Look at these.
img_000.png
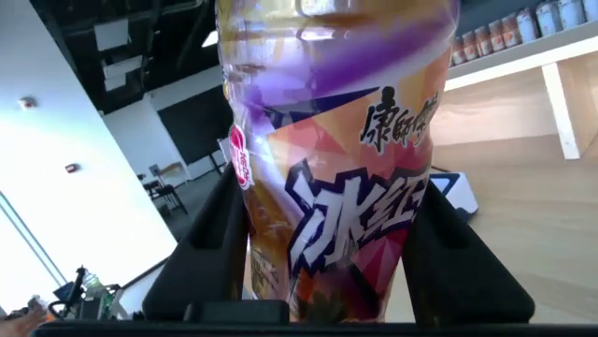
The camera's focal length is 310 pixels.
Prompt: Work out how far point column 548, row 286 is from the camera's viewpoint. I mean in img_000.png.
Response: 29.8 cm.

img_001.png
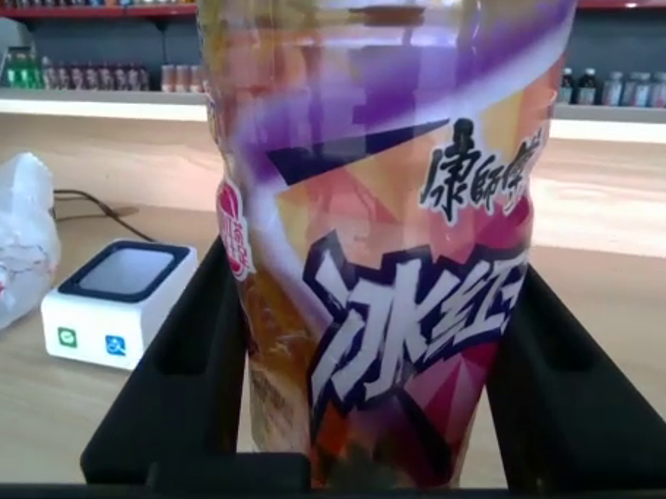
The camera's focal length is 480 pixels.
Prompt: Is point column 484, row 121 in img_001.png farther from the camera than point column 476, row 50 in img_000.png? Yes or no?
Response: No.

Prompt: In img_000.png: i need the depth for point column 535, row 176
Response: 45.4 cm.

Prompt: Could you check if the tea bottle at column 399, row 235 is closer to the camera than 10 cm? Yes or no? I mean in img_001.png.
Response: Yes.

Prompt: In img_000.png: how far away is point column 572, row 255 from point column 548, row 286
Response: 5.0 cm.

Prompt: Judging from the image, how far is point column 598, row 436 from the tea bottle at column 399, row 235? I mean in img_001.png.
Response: 4.1 cm.

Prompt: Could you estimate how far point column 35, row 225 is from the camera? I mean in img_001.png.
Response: 50.5 cm.

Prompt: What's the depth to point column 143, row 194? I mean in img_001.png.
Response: 71.1 cm.

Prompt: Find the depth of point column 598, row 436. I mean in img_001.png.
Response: 7.0 cm.

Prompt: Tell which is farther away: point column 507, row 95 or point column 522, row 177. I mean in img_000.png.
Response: Point column 507, row 95.

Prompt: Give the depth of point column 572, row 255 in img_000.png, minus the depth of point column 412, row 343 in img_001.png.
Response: 23.5 cm.

